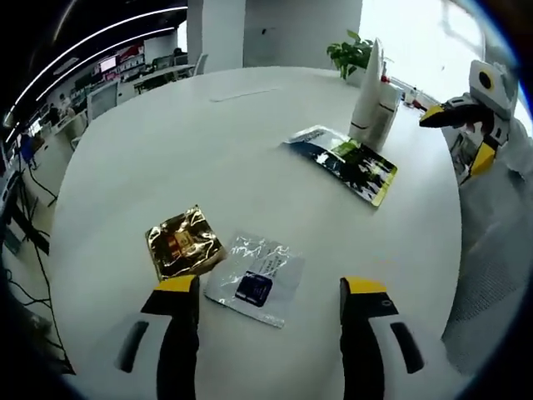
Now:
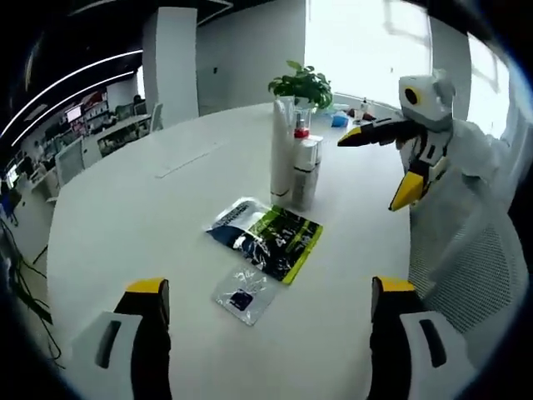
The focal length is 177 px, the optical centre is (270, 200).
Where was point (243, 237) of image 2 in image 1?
[326, 156]
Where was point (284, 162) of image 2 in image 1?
[371, 97]
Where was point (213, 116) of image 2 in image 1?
[266, 68]
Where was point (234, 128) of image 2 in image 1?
[292, 79]
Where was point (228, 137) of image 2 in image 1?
[288, 84]
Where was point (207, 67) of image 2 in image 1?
[256, 28]
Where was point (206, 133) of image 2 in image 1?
[263, 78]
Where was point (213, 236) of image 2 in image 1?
[293, 148]
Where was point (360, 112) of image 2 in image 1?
[410, 96]
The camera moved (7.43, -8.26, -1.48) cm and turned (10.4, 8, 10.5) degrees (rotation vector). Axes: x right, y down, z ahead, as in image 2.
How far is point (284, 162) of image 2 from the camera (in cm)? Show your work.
In image 1: (371, 97)
Lens distortion: too large to triangulate
Depth ≈ 25.7 cm
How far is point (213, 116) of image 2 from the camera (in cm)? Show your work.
In image 1: (266, 68)
Lens distortion: too large to triangulate
Depth ≈ 99.7 cm
